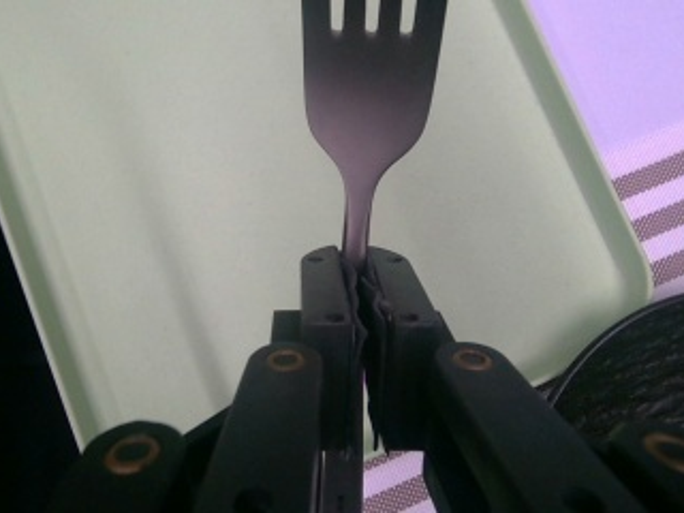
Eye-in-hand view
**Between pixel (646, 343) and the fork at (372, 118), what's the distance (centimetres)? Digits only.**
18.6

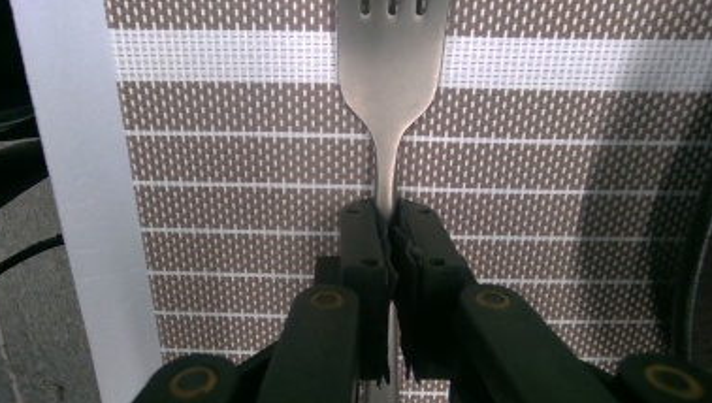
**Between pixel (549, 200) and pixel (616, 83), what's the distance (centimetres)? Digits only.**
3.1

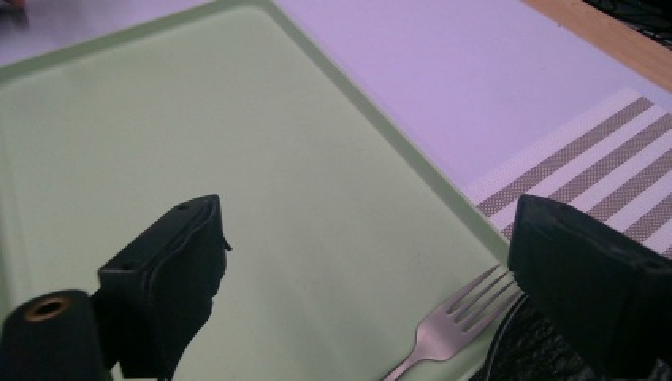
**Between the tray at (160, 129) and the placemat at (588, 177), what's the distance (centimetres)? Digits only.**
32.4

